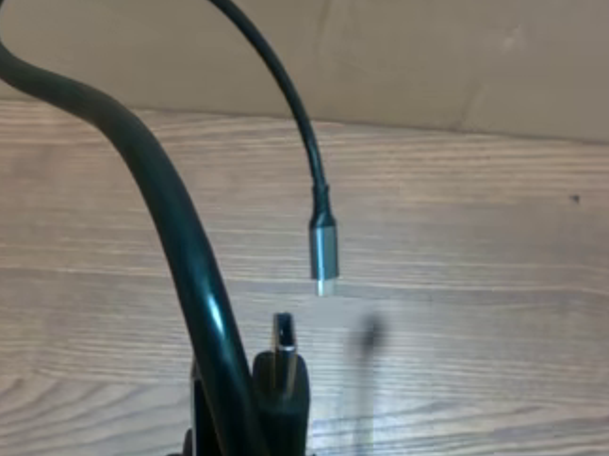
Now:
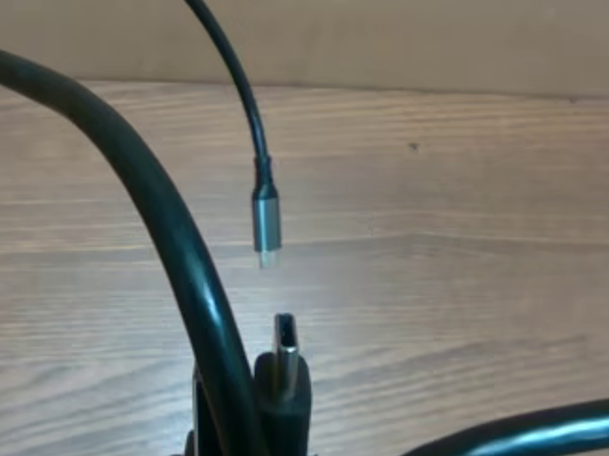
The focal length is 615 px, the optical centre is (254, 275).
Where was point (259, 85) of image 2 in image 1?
[416, 129]
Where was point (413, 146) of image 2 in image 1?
[575, 198]
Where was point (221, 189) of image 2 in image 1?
[374, 229]
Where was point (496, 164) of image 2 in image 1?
out of view
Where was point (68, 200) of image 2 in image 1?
[226, 230]
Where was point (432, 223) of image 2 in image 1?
[592, 280]
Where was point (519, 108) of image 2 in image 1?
out of view
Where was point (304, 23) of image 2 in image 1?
[472, 70]
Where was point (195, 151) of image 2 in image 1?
[349, 191]
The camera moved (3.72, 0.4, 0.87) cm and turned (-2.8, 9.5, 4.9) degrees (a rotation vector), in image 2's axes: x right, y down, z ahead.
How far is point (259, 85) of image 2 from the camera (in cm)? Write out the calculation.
Match in image 1: (416, 129)
Lens distortion: small
Without the rotation = (416, 129) rotated by (2.8, -9.5, -4.9) degrees = (298, 92)
Parallax in x = 298 - 259 = 39 px
Pixels from centre = 298 - 254 = 44 px
Depth = (focal length · move right - pixels from centre · move ahead) / parallax = (615 · 3.72 - 44 · 0.87) / 39 = (2287.8 - 38.28) / 39 = 2249.52 / 39 = 57.7 cm
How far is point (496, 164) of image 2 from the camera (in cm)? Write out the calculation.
Match in image 1: out of view, so can't triangulate
Depth by eye ≈ 59.7 cm
